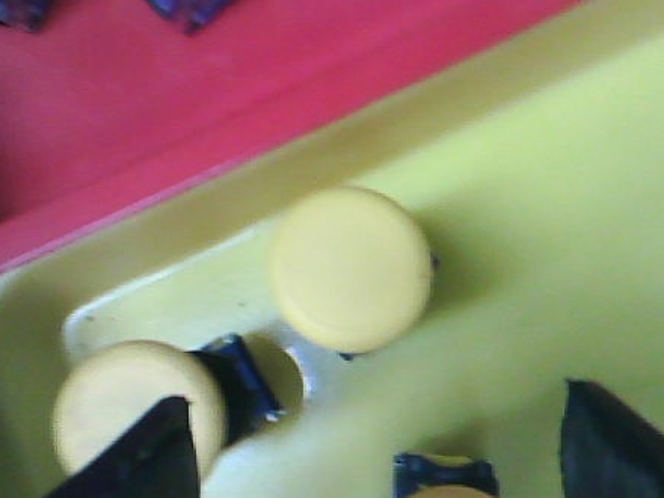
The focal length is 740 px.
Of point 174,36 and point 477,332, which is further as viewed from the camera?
point 174,36

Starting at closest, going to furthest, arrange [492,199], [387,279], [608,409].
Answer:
[608,409]
[387,279]
[492,199]

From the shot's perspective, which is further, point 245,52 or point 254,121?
point 245,52

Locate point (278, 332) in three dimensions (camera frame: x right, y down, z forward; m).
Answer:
(-0.018, 0.028, 0.246)

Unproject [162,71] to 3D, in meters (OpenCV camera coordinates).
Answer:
(-0.058, -0.061, 0.261)

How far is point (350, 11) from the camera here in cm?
25.7

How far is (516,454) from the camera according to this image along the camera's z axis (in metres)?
0.234

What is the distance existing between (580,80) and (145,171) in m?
0.144

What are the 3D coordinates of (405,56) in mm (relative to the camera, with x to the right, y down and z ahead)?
(22, -58, 221)

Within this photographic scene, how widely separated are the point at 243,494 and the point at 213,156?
0.108 m

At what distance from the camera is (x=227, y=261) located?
0.251 metres

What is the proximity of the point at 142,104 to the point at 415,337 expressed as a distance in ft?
0.402

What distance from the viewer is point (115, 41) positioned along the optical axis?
26.3 cm

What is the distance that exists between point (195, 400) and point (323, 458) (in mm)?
82

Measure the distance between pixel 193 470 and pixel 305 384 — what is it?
0.131 m

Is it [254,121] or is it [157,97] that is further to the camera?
[157,97]

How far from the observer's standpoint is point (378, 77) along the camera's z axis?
221mm

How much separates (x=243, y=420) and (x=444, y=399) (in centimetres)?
6.6

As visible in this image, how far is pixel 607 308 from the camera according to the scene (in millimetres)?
237

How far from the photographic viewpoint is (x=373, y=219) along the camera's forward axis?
170 millimetres

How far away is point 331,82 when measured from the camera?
22.3cm

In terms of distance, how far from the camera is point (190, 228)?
0.240 m

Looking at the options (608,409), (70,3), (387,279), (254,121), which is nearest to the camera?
(608,409)
